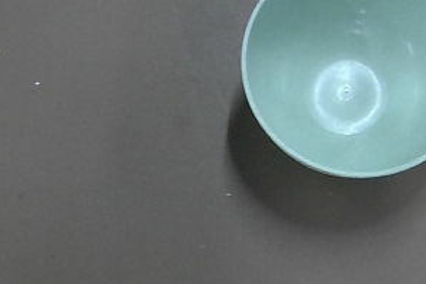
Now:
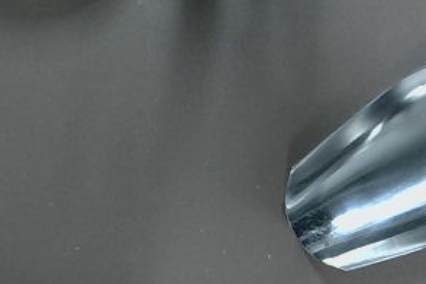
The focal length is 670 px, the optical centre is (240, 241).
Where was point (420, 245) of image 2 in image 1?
out of view
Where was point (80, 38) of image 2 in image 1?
[379, 252]
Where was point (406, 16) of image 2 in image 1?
out of view
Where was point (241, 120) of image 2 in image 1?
out of view
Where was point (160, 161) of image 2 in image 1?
out of view
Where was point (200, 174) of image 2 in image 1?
out of view
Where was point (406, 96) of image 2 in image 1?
out of view
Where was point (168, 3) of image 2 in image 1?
out of view
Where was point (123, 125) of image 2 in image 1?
out of view
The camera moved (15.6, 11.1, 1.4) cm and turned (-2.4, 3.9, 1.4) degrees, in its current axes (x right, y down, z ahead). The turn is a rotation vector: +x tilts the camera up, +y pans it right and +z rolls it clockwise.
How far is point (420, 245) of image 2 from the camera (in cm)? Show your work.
In image 1: out of view, so can't triangulate
Estimated depth ≈ 38.3 cm
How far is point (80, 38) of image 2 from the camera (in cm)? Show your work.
In image 1: (379, 252)
Lens distortion: small
Without the rotation = (379, 252) rotated by (2.4, -3.9, -1.4) degrees = (332, 221)
Disparity in x = 332 − 80 = 252 px
Pixels from centre = 332 − 240 = 92 px
Depth = (focal length × move right − pixels from centre × move ahead) ÷ disparity = (670 × 15.6 − 92 × 1.4) ÷ 252 = (10452 − 128.8) ÷ 252 = 10323.2 ÷ 252 = 41.0 cm
